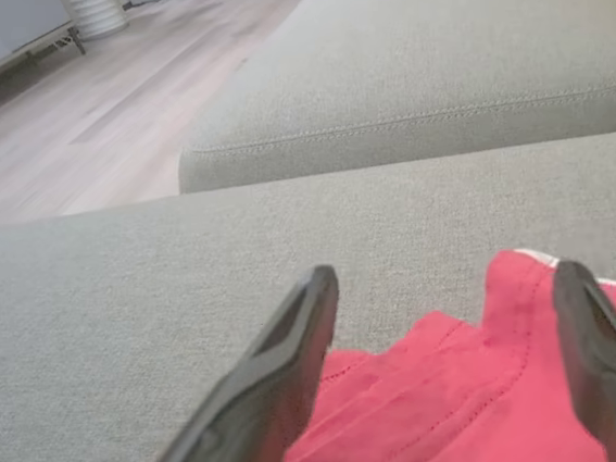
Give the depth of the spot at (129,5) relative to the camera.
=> 4.17m
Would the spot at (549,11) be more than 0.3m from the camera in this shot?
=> yes
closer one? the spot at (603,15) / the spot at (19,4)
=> the spot at (603,15)
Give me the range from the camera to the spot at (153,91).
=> 2.17m
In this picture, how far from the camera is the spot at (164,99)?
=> 2.06m
